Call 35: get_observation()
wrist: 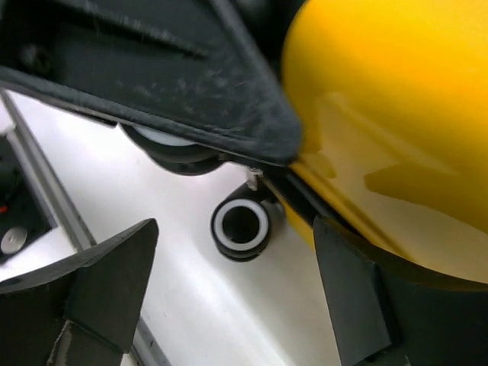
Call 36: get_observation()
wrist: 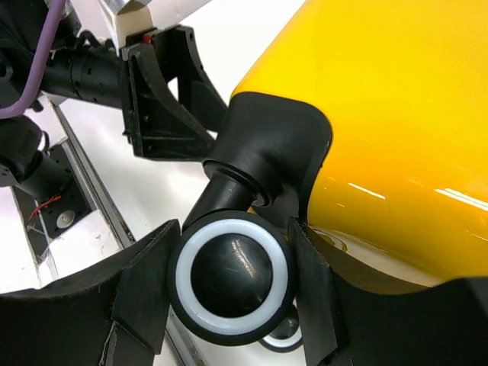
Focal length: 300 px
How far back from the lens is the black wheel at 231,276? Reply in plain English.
About 11.7 cm from the camera.
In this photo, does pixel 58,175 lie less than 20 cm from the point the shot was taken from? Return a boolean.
False
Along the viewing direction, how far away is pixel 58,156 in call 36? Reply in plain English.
It's roughly 53.9 cm from the lens.
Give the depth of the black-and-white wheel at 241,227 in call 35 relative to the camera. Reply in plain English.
About 30.1 cm from the camera.
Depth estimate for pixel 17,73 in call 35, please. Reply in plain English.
Close to 7.5 cm.
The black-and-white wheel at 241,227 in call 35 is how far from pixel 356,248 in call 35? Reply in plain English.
That's roughly 20.7 cm.
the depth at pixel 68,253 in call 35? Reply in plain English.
It's roughly 33.1 cm from the lens.
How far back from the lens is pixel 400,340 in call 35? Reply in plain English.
Pixel 400,340 in call 35 sits about 6.8 cm away.
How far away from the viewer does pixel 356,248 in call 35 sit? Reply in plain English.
It's about 9.9 cm away.
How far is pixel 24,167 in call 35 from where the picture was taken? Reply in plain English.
Roughly 40.3 cm.
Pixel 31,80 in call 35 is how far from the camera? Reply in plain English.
7.6 cm.
